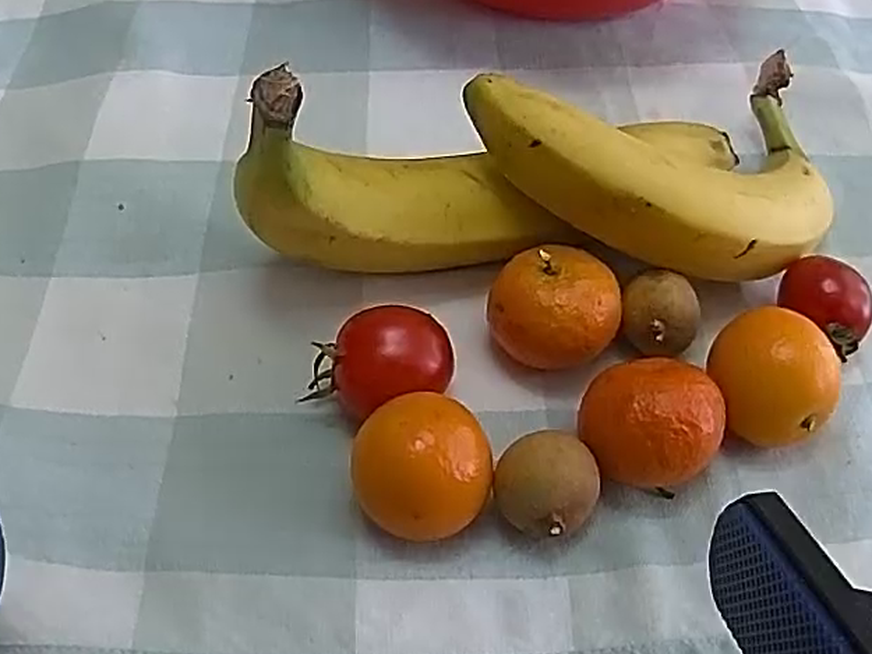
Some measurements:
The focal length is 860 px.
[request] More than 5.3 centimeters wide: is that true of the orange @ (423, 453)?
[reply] no
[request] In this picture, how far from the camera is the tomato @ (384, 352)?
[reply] 22.5 centimeters
